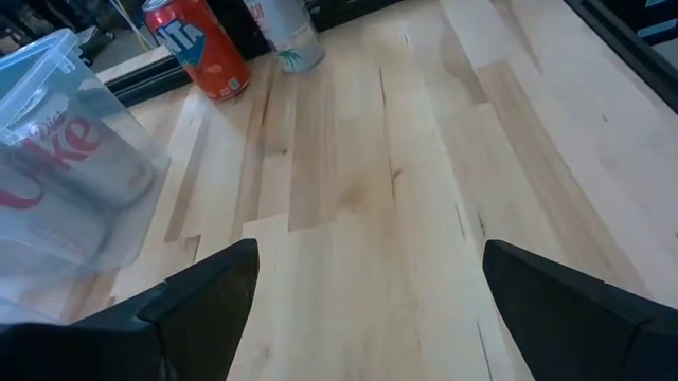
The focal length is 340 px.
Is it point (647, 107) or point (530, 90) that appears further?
point (530, 90)

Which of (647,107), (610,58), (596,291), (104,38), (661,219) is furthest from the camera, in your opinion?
(104,38)

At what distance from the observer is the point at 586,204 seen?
203 mm

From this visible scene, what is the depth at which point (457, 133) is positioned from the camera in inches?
10.64

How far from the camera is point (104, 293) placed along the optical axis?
1.007 ft

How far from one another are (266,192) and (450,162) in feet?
0.523

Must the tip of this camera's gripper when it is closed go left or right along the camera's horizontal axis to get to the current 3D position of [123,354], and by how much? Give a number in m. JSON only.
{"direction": "left", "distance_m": 0.042}

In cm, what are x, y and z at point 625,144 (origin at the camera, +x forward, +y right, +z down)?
(21.6, 18.0, -3.2)

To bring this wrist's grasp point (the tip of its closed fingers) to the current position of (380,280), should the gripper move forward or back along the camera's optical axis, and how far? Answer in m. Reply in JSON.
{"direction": "forward", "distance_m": 0.113}

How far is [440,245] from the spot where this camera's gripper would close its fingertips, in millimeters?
125

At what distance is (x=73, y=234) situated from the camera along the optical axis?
0.318m

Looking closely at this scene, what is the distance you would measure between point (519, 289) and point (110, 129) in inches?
14.80

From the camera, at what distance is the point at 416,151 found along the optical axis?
0.899 ft

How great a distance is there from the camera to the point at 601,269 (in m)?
0.181

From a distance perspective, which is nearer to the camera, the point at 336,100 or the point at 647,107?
the point at 647,107

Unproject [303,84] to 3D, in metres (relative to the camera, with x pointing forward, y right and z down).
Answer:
(0.391, -0.044, -0.125)

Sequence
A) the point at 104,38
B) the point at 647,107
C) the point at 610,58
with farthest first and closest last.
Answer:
the point at 104,38, the point at 610,58, the point at 647,107

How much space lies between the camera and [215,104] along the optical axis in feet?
1.432

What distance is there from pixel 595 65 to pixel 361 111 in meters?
0.189

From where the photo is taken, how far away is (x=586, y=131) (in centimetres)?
23.1

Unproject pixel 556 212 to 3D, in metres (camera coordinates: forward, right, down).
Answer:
(0.207, 0.131, 0.011)

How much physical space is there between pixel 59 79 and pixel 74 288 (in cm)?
19.2

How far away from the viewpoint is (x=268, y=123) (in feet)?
1.214

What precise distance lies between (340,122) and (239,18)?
0.790 ft

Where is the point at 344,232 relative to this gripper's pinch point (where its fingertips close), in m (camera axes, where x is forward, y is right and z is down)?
(0.145, -0.008, 0.009)

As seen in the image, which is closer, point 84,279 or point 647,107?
point 647,107

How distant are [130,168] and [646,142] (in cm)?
43.5
